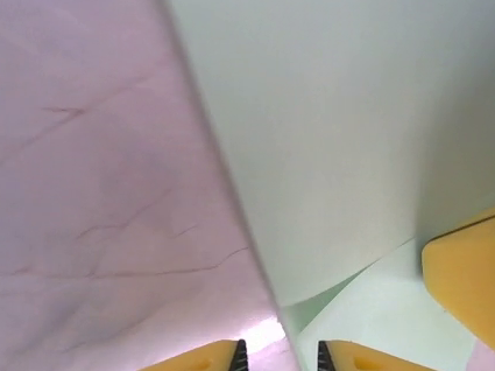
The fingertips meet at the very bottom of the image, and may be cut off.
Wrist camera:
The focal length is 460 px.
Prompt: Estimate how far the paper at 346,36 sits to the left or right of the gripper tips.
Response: 1.8 centimeters to the right

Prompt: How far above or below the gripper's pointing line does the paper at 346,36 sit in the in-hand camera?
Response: 5.5 centimeters up

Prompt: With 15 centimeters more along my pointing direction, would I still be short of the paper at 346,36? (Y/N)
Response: N

